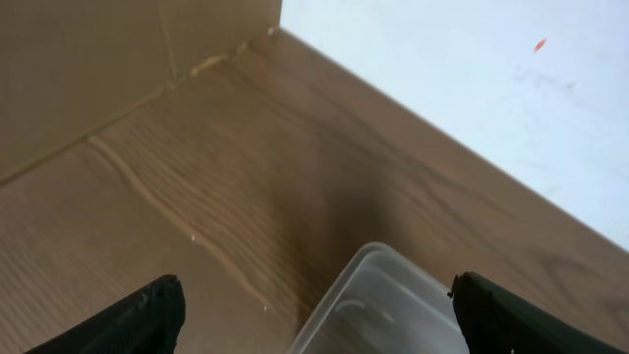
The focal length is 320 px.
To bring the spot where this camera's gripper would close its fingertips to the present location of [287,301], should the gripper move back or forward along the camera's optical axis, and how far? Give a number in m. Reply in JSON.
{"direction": "forward", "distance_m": 0.219}

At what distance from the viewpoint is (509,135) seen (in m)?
0.43

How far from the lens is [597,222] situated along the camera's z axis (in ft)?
1.41

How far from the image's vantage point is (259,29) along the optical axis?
1.705 ft

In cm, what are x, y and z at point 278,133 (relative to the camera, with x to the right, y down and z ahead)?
(-5.1, -5.9, 42.8)

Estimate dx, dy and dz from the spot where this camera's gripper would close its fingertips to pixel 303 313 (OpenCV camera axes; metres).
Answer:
(-0.012, 0.099, 0.216)

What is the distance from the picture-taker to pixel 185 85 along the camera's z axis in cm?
44.3

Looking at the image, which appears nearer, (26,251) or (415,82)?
(26,251)

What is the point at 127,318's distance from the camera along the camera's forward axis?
0.226 ft

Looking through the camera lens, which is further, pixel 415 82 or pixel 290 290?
pixel 415 82

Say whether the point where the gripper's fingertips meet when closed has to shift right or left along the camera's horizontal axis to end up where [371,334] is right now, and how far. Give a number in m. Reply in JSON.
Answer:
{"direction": "right", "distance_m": 0.054}

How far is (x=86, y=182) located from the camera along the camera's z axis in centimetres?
34.0

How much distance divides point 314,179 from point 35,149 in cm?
30.3

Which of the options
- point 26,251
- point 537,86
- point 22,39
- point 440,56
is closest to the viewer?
point 22,39

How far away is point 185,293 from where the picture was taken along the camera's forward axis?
0.30 m

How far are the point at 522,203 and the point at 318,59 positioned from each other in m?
0.38

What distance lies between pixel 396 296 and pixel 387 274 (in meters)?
0.03

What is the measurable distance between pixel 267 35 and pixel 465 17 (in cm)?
30.9

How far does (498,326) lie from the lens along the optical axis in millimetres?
74

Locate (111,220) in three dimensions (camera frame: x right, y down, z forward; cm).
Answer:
(-20.9, 4.4, 32.3)

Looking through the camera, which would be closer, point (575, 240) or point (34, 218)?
point (34, 218)

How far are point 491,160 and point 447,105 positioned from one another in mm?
106

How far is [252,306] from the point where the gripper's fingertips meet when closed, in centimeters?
23.6

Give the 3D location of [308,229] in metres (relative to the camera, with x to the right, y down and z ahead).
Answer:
(-0.010, 0.059, 0.361)

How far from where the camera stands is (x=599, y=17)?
12.18 inches

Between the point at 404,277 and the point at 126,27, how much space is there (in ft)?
1.24

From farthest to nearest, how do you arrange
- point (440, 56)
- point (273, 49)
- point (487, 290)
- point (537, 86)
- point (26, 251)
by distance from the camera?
1. point (273, 49)
2. point (440, 56)
3. point (537, 86)
4. point (26, 251)
5. point (487, 290)
